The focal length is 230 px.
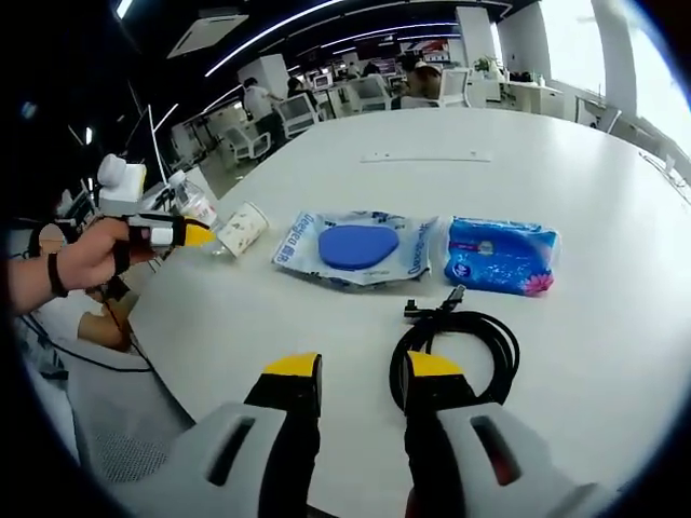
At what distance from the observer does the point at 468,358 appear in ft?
0.53

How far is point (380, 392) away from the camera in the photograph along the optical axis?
0.538 feet

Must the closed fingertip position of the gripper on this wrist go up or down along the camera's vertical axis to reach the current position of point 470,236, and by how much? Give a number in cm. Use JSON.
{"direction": "up", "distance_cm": 7.2}

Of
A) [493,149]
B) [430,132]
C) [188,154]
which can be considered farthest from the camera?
[188,154]

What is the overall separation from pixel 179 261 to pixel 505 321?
1.988 feet

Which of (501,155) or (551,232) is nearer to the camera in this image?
(551,232)

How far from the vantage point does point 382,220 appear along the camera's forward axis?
1.019 feet

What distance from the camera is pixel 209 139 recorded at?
418.4cm

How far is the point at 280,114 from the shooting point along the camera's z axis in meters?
2.50

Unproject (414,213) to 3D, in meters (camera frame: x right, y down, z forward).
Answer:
(0.084, -0.057, 0.317)

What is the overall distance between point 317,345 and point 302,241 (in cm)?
15.7

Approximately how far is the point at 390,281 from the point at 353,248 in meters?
0.07

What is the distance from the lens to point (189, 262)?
39.9 centimetres

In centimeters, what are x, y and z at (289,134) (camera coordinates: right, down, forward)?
(-85.1, -153.8, 259.9)

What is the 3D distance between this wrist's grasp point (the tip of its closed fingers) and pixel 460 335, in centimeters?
10.0

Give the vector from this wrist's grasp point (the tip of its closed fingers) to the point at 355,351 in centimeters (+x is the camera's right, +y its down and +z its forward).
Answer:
(-1.1, 3.6, 7.0)

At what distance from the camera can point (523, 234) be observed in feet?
0.66

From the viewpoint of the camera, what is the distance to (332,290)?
256mm

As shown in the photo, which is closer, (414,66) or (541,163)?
(541,163)

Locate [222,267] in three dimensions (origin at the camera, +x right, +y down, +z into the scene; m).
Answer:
(-0.230, 0.025, 0.348)

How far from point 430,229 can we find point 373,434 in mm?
216

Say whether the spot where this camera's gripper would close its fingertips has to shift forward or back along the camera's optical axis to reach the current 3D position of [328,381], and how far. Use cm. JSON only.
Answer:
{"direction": "forward", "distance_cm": 5.3}

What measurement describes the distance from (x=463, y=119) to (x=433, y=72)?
181.3cm

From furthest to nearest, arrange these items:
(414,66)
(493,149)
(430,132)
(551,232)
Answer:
(414,66) → (430,132) → (493,149) → (551,232)

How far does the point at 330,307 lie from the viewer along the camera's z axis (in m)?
0.24

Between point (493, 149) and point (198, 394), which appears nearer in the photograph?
point (198, 394)

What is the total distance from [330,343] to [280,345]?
0.189ft
